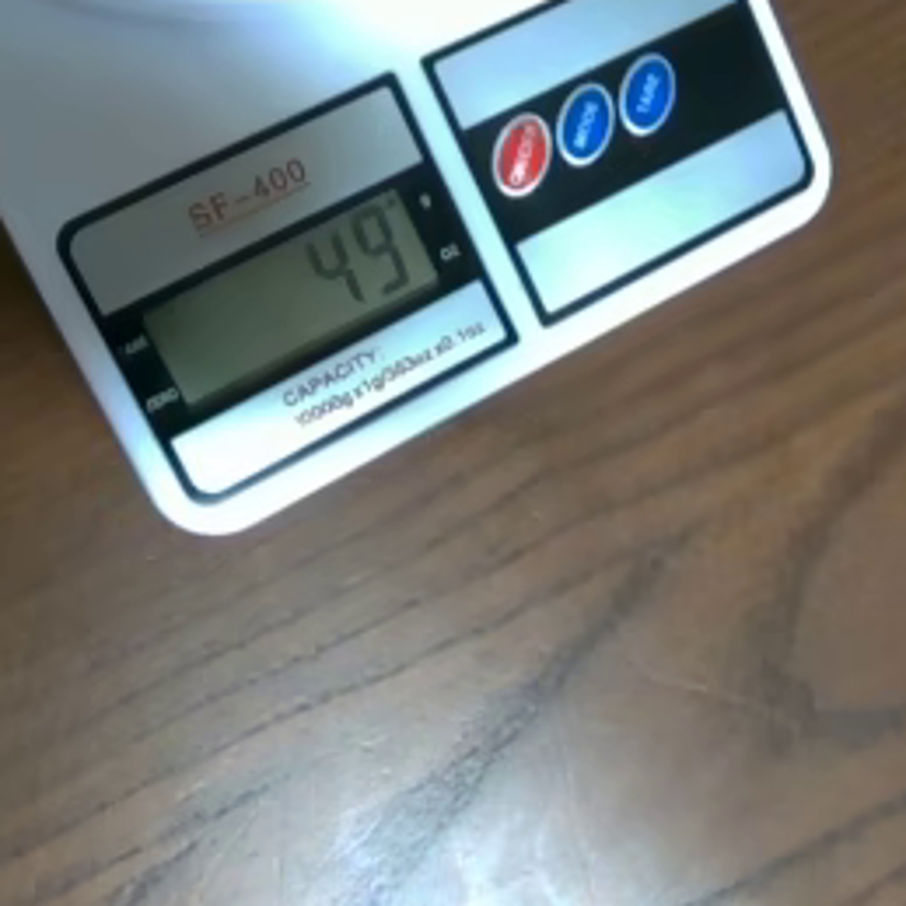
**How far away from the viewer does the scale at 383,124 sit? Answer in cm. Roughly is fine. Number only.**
21

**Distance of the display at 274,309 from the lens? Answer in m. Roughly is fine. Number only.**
0.20

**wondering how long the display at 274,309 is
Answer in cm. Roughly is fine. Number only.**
5

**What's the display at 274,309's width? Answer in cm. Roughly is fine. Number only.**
2

